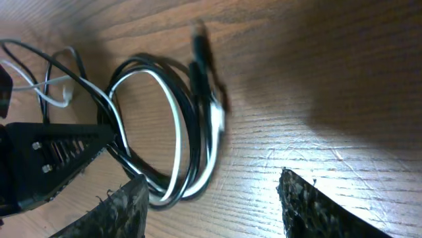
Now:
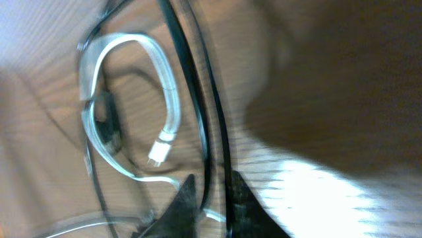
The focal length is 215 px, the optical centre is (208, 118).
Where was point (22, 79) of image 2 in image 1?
[64, 20]
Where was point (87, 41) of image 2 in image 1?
out of view
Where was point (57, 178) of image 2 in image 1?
hidden
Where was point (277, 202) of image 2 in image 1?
out of view
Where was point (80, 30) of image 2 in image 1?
out of view
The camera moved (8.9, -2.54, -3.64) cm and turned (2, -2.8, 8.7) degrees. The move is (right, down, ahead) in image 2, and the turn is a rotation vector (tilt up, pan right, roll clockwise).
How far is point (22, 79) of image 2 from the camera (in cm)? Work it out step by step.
Same point in image 1: (64, 20)
Lens distortion: small
Corrected for the turn = (64, 20) rotated by (-2, 2.8, -8.7) degrees = (69, 53)
Parallax in x = 69 − 22 = 47 px
Pixels from centre = 69 − 208 = -139 px
Depth = (focal length × move right − pixels from centre × move ahead) ÷ parallax = (215 × 8.9 − (-139) × (-3.64)) ÷ 47 = (1913.5 − 505.96) ÷ 47 = 1407.54 ÷ 47 = 29.9 cm
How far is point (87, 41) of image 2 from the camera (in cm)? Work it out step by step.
Same point in image 1: out of view, so can't triangulate
Depth ≈ 18.7 cm
